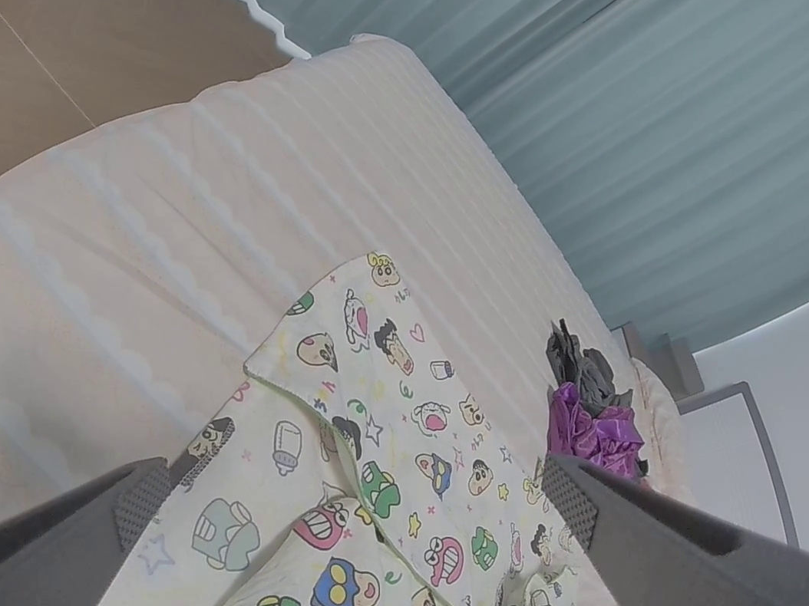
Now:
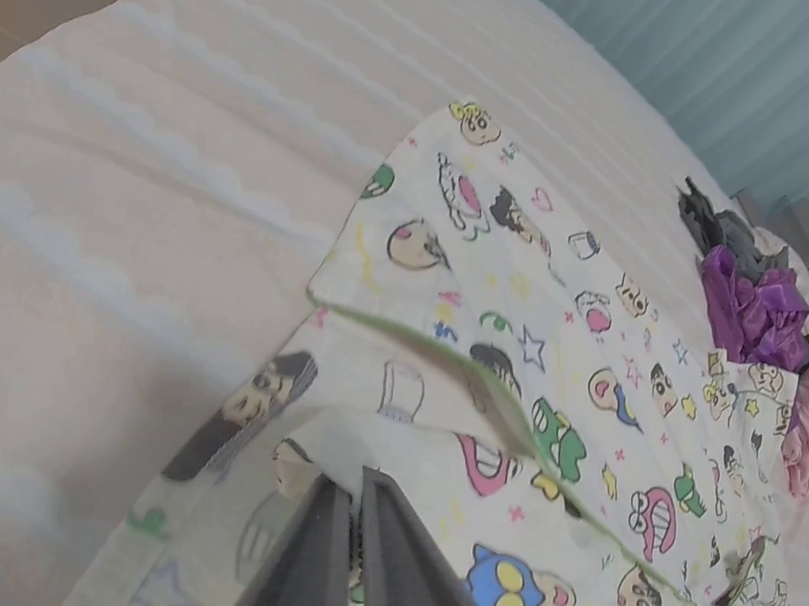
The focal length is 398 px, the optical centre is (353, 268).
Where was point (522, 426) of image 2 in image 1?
[353, 474]
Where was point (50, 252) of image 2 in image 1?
[106, 338]
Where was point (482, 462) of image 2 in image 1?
[327, 493]
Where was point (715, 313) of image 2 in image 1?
[553, 433]
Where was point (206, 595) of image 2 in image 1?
[177, 544]
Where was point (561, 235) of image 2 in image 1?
[425, 360]
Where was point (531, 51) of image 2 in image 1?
[453, 194]
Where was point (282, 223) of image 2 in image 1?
[241, 339]
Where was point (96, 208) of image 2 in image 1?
[134, 312]
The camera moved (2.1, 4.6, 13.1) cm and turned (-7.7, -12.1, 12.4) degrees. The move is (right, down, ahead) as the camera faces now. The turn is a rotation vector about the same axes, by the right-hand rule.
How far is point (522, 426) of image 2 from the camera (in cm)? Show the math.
Match in image 1: (353, 474)
Lens distortion: too large to triangulate
Depth ≈ 16.6 cm
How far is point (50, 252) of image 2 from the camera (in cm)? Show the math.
Match in image 1: (106, 338)
Lens distortion: too large to triangulate
Depth ≈ 13.3 cm
